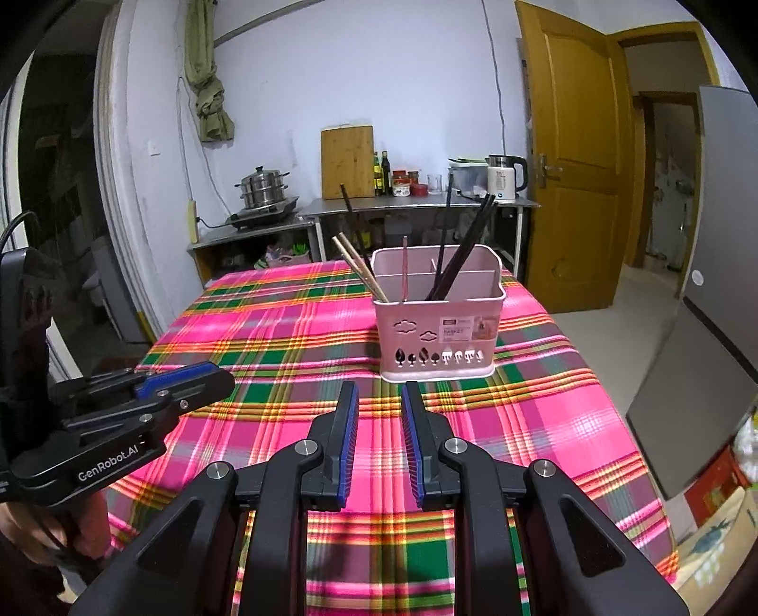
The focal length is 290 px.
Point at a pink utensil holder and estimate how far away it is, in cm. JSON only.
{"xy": [427, 340], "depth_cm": 32.8}
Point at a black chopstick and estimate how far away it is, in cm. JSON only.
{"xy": [474, 231], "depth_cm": 24.7}
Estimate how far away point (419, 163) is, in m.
1.558
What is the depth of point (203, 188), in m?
1.378
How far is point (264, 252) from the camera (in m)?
1.507
